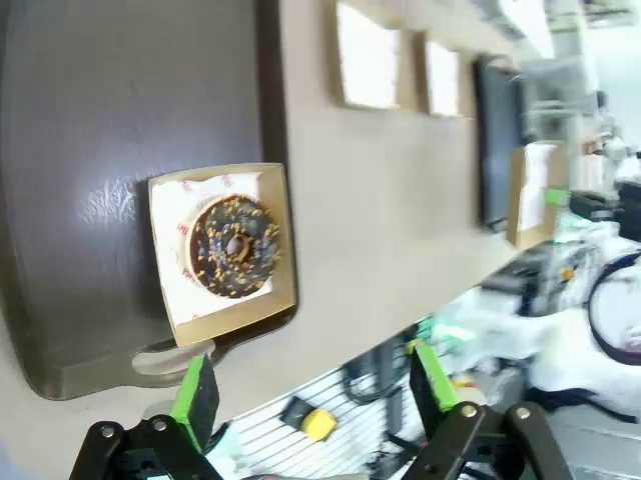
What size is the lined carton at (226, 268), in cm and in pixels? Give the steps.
Actual size ~ 15.1 cm
Edge pixels: (213, 167), (235, 330)
Size in pixels = sqrt((235 - 213)**2 + (330 - 167)**2) = 164 px
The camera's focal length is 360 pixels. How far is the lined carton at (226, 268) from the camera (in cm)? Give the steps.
Depth = focal length * actual size / size in pixels = 360 * 15.1 / 164 = 33.1 cm
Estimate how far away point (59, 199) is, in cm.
23.9
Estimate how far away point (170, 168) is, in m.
0.299
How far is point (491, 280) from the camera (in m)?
2.354
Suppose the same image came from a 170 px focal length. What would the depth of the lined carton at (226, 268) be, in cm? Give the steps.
Depth = focal length * actual size / size in pixels = 170 * 15.1 / 164 = 15.7 cm
